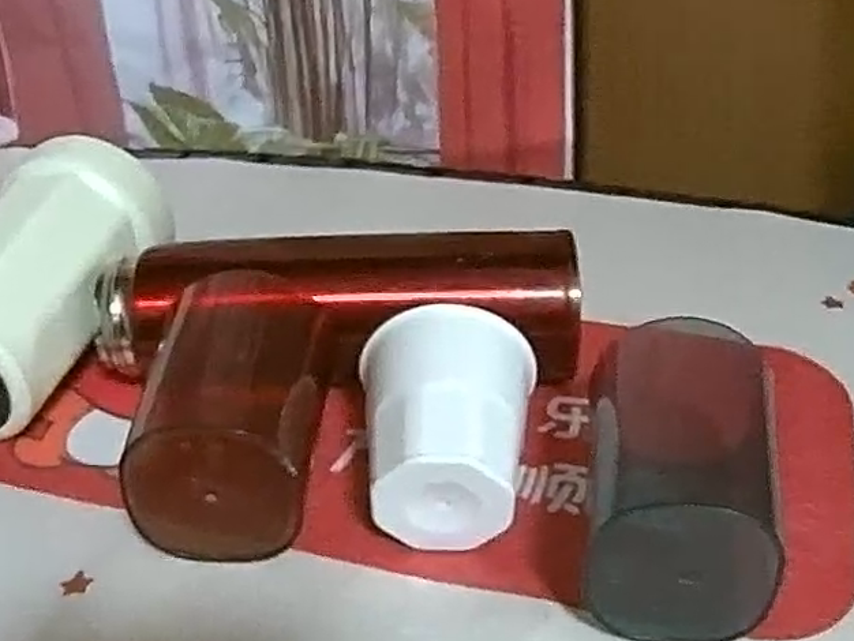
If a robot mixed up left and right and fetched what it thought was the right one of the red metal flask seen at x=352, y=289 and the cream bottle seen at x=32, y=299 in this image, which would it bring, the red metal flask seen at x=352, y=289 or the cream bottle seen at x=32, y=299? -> the cream bottle
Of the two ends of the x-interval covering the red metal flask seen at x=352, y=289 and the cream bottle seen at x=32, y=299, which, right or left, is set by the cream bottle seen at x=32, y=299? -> left
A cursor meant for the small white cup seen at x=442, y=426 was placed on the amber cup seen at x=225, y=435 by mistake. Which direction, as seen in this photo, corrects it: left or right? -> right
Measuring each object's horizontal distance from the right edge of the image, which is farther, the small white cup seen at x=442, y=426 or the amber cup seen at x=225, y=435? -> the amber cup
